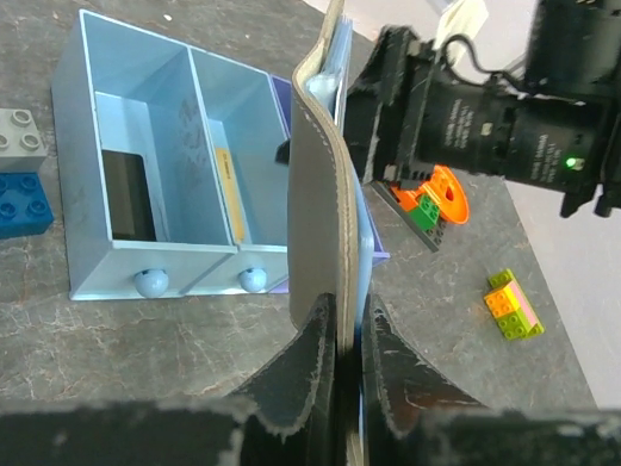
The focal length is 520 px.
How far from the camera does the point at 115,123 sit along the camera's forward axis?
1.296 feet

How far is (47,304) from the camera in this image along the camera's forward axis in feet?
1.021

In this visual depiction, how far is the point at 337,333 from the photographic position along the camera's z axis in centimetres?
11.1

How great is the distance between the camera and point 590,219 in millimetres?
808

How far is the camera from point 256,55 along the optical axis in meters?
0.566

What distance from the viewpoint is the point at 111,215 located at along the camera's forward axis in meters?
0.354

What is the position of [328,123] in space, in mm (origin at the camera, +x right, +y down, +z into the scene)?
(5, -27, 129)

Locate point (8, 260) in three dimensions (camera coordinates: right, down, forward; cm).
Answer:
(-17.1, 1.6, 30.9)

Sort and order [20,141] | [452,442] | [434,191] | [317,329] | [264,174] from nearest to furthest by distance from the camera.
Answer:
[452,442] < [317,329] < [20,141] < [264,174] < [434,191]

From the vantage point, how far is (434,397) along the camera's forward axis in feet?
0.248

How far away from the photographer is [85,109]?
0.313 meters

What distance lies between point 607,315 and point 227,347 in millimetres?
663

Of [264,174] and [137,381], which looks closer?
[137,381]

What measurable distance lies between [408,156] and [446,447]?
12.08 inches

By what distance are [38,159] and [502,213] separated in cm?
69.8

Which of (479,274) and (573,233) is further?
(573,233)

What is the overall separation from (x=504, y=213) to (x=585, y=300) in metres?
0.192

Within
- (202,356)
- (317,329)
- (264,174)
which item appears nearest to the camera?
(317,329)

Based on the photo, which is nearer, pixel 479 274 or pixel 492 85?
pixel 492 85

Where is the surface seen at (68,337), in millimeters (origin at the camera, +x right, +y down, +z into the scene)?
(-139, 61, 310)

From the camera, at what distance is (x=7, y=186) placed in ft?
1.000

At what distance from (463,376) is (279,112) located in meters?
0.340

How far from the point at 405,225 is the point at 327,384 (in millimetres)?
534
